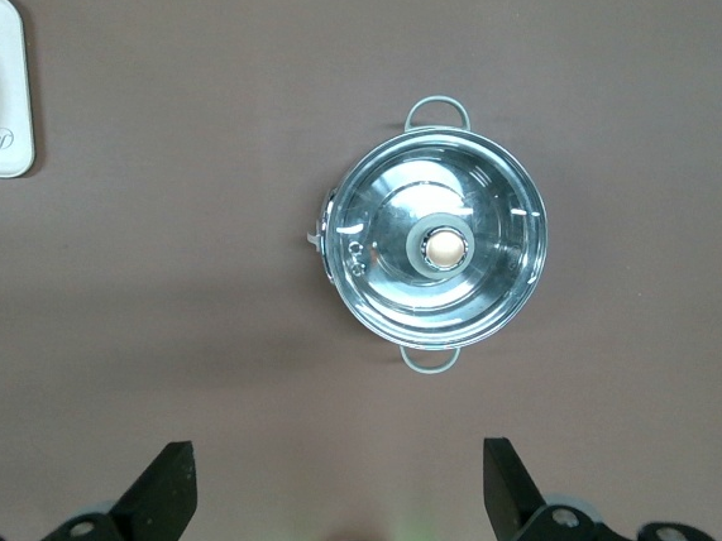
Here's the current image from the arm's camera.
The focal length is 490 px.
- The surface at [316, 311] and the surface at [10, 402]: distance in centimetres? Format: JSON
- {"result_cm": 44.8}
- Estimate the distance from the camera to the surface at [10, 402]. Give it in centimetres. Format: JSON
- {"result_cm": 68.8}
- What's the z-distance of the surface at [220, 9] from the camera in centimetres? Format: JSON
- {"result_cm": 60.8}
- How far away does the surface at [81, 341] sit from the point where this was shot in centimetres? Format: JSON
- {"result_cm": 67.5}
